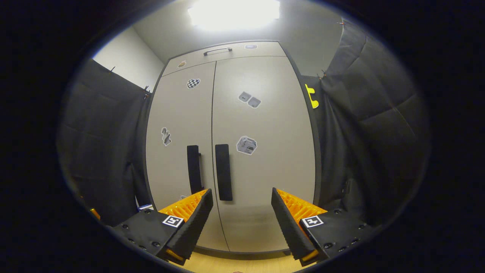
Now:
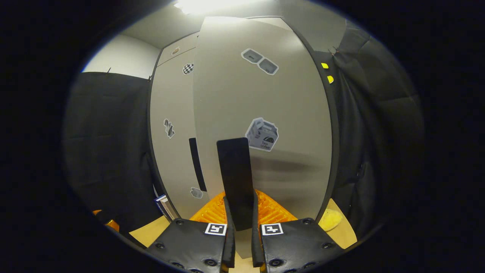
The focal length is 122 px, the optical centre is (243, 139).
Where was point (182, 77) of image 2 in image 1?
[185, 91]
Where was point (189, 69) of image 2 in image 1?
[193, 84]
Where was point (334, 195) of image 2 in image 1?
hidden
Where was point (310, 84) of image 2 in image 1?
[295, 105]
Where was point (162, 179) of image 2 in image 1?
[149, 186]
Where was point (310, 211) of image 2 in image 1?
hidden
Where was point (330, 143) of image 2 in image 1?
[312, 154]
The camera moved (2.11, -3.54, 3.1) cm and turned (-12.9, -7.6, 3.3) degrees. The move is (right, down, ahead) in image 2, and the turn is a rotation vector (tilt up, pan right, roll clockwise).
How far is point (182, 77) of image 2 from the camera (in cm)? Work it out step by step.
Match in image 1: (185, 91)
Lens distortion: too large to triangulate
Estimated depth: about 27.6 cm
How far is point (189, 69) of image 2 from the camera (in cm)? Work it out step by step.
Match in image 1: (193, 84)
Lens distortion: too large to triangulate
Estimated depth: about 26.9 cm
